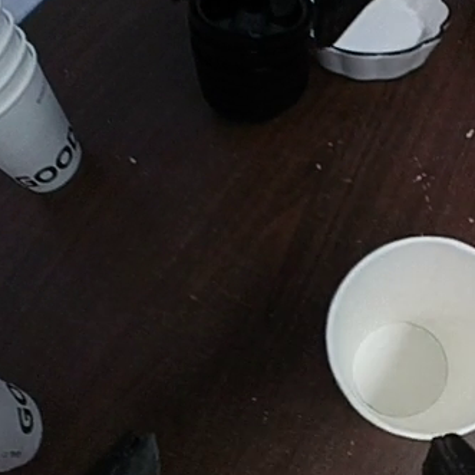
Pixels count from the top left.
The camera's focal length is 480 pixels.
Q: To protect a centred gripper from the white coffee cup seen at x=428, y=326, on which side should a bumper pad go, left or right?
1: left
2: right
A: 2: right
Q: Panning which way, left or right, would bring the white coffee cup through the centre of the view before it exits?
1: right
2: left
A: 1: right
